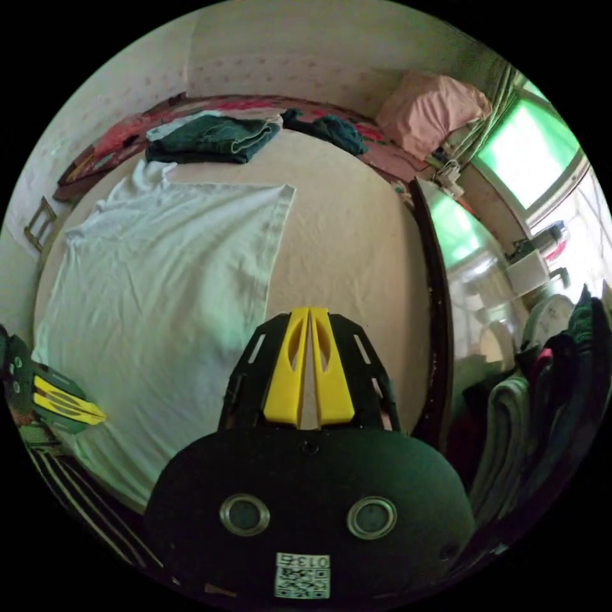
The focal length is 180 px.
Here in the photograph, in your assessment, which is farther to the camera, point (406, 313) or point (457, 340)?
point (406, 313)

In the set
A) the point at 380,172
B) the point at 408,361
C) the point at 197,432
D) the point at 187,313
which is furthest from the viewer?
the point at 380,172

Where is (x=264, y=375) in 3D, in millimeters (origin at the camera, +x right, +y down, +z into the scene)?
(-18, 28, 73)

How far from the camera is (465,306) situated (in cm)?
20.7

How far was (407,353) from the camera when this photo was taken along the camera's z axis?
210mm

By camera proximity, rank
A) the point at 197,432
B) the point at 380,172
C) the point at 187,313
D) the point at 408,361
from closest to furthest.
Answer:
the point at 197,432 < the point at 187,313 < the point at 408,361 < the point at 380,172

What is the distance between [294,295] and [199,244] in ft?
0.471

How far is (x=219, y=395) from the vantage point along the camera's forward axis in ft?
0.510

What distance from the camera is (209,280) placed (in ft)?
0.619

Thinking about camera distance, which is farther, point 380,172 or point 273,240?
point 380,172

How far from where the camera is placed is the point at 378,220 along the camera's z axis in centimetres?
28.0

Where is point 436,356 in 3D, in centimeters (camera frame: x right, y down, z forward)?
(17.5, 6.0, 20.2)

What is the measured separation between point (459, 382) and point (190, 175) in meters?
0.544

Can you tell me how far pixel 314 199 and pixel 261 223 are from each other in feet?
0.351

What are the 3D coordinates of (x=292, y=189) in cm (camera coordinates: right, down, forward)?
(-2.4, -20.9, 26.5)

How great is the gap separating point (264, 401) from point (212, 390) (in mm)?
129

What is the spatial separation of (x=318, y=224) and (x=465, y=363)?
0.281m

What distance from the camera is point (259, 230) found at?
8.77 inches

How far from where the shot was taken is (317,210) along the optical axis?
25.7 cm

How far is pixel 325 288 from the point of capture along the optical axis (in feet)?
0.706

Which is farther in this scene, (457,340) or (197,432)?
(457,340)

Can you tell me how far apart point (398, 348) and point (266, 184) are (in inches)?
12.93

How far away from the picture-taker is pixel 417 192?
31.9cm
